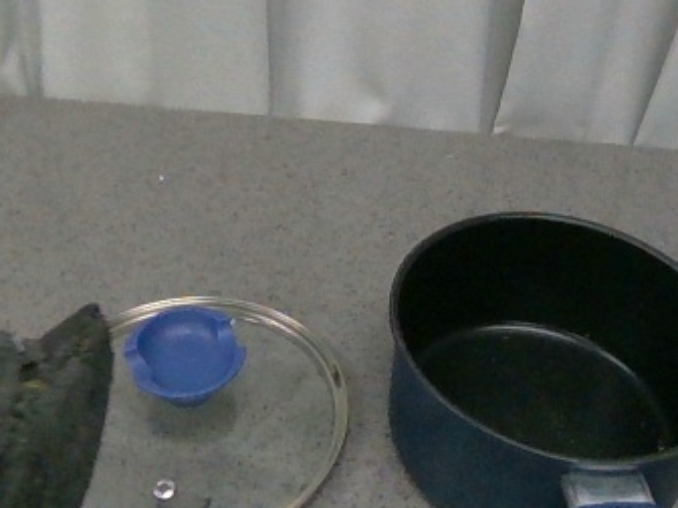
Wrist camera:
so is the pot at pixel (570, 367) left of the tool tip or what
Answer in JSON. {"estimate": false}
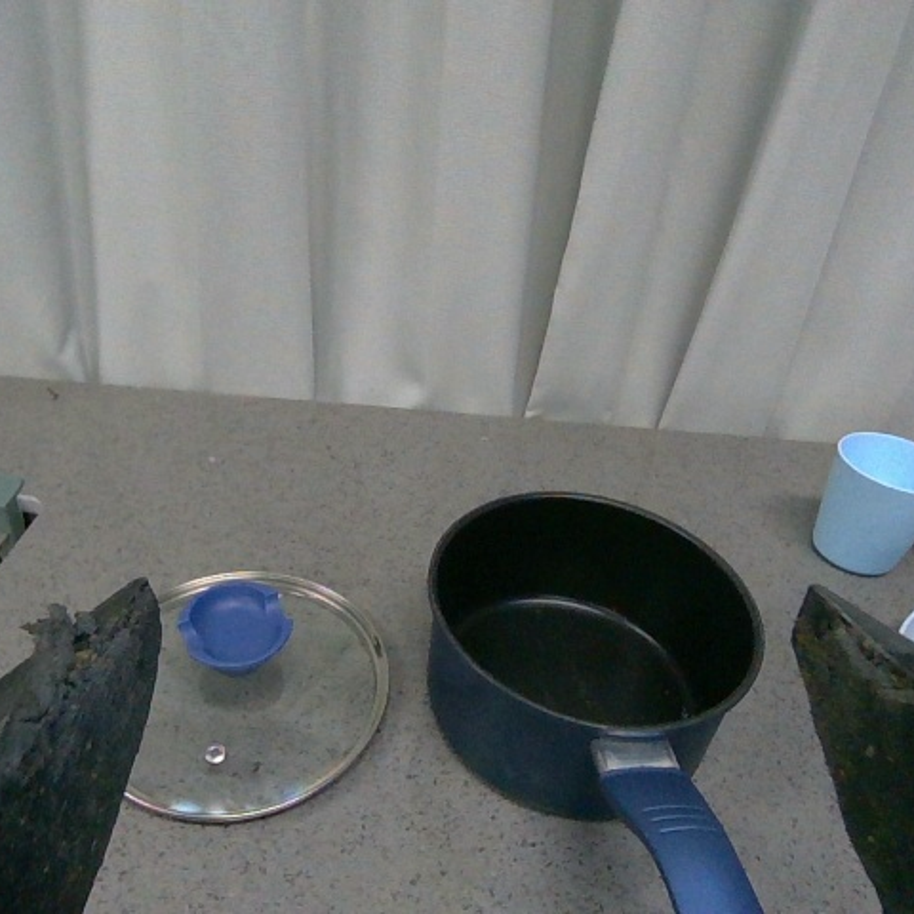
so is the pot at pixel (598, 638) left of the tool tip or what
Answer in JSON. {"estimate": false}
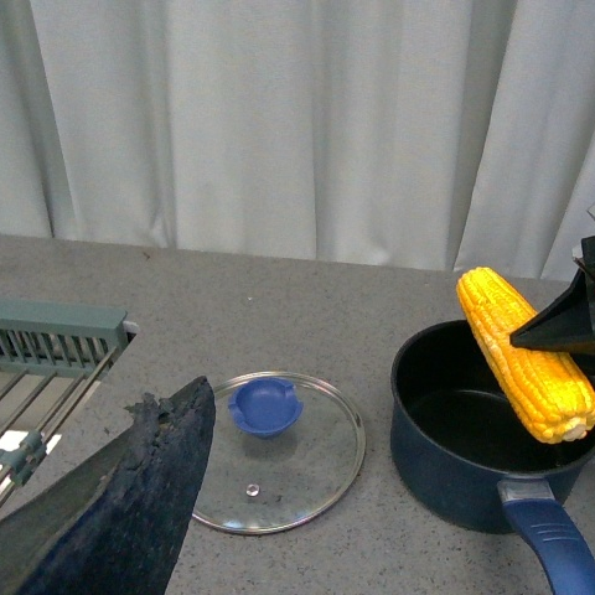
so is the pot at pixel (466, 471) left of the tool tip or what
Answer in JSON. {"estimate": false}
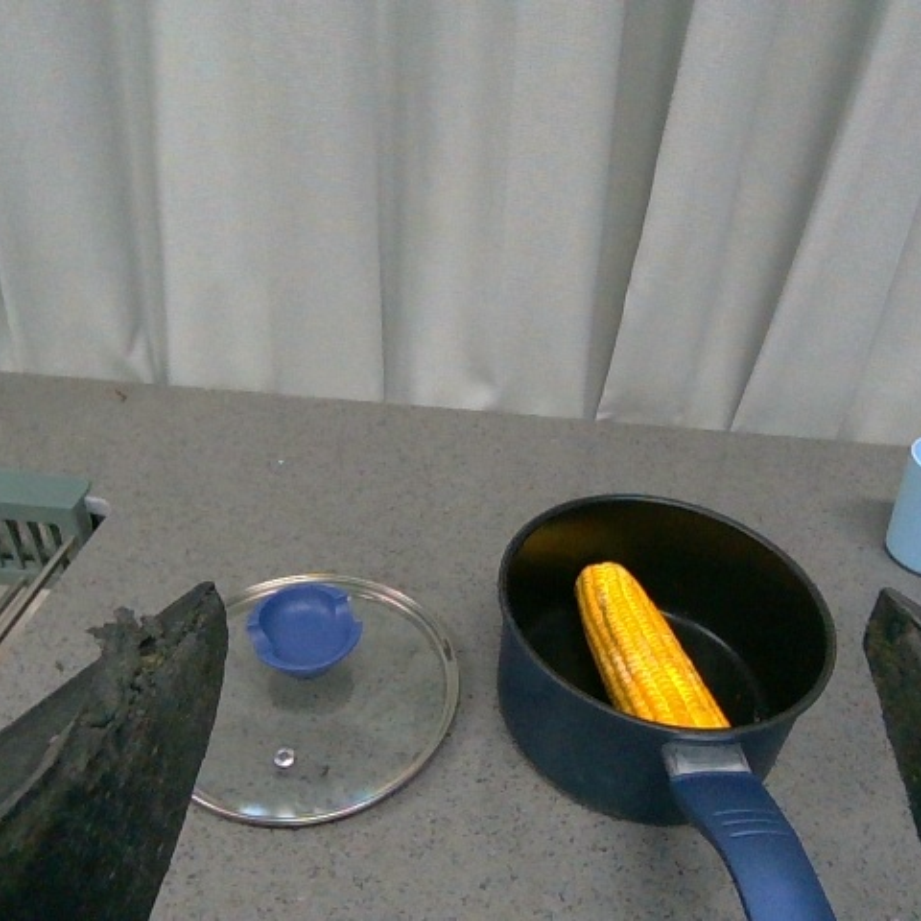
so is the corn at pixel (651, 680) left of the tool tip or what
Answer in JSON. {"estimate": false}
